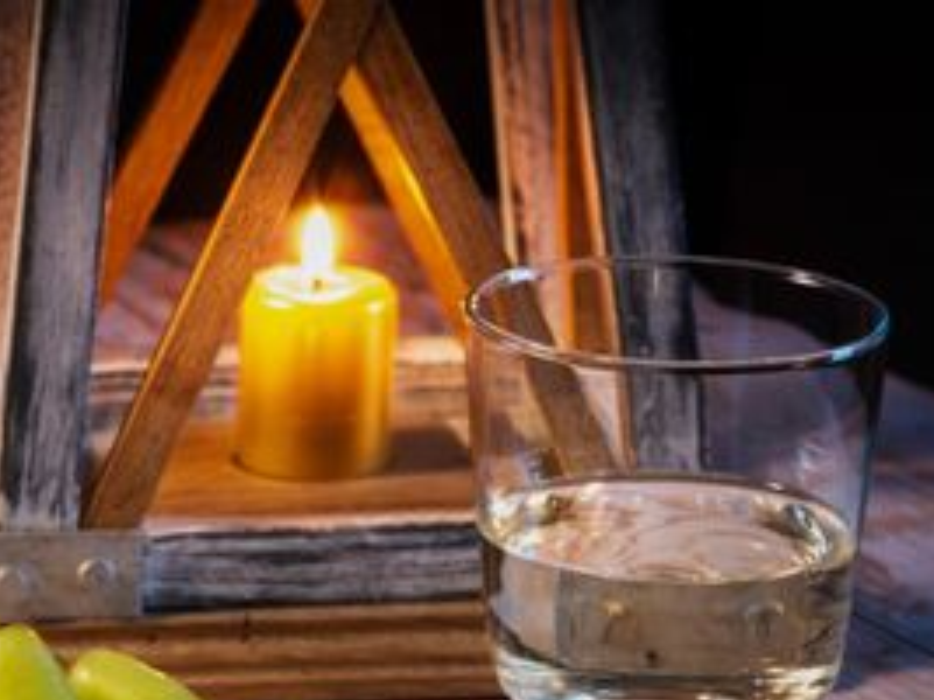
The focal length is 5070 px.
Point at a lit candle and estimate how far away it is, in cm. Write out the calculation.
Location: (316, 365)
Edge pixels: (306, 477), (327, 211)
Size in pixels = √((327 − 306)² + (477 − 211)²) = 267 px
Real size ≈ 6.3 cm
Distance = focal length × real size ÷ size in pixels = 5070 × 6.3 ÷ 267 = 119.6 cm
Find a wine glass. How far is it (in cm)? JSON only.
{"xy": [669, 540], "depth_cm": 103.4}
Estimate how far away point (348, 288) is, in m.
1.195
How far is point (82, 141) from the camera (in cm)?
111.4
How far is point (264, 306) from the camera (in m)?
1.192
